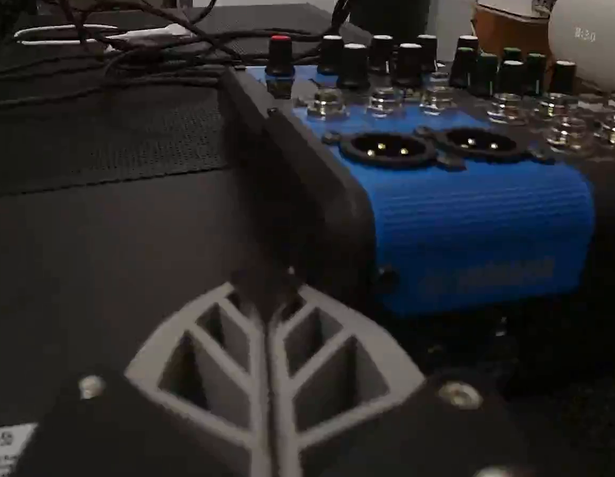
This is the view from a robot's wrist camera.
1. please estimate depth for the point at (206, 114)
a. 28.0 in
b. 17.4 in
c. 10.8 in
c
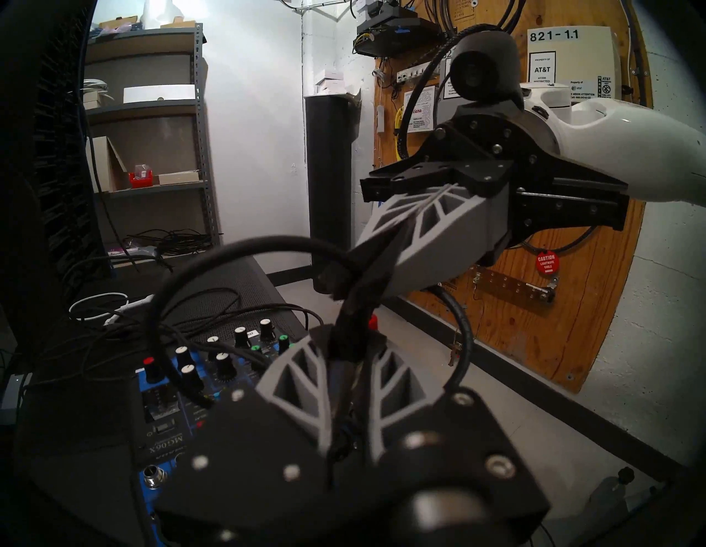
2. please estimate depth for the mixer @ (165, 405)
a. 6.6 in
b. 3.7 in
a
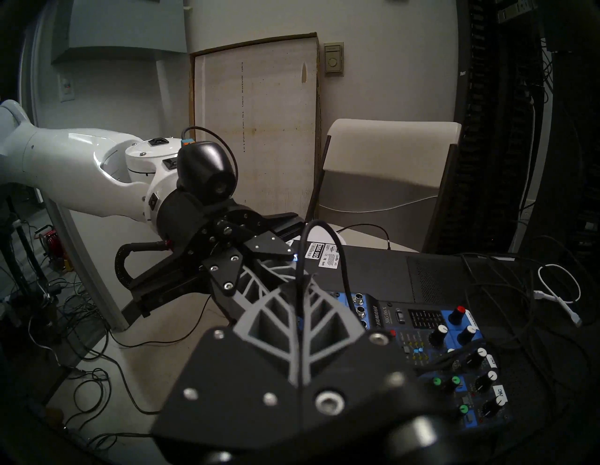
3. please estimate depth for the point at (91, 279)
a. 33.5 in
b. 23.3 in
a
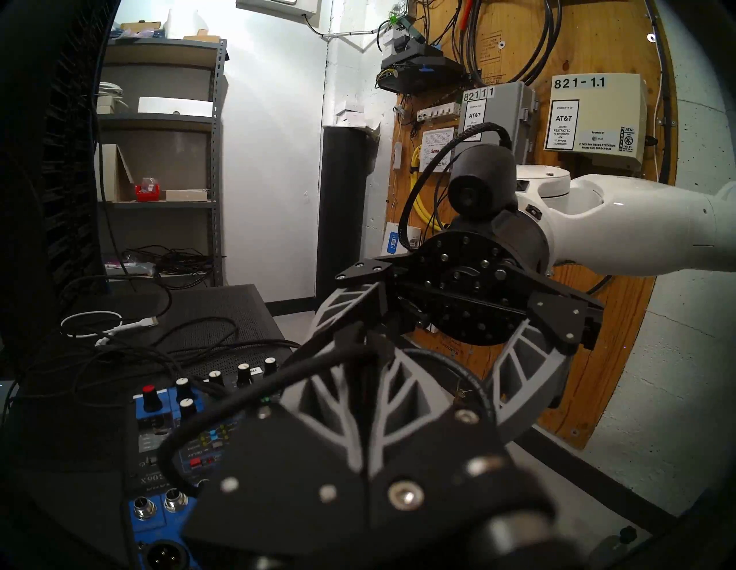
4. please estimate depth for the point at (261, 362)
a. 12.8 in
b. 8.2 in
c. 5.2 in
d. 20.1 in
a
